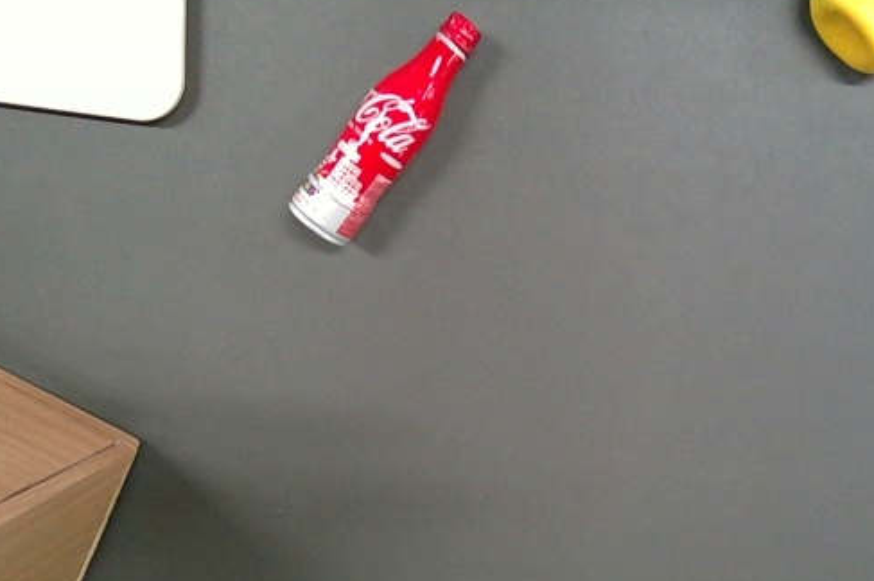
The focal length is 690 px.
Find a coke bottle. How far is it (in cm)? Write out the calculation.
Position in the image: (379, 133)
Edge pixels: (313, 232), (468, 19)
Apparent size = sqrt((468 - 313)^2 + (232 - 19)^2) = 263 px
True size ≈ 18.7 cm
Depth = focal length * true size / apparent size = 690 * 18.7 / 263 = 49.1 cm
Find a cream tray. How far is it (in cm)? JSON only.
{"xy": [45, 26], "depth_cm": 52.4}
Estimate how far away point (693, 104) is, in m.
0.526
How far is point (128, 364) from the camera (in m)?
0.587
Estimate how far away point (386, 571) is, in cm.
62.6
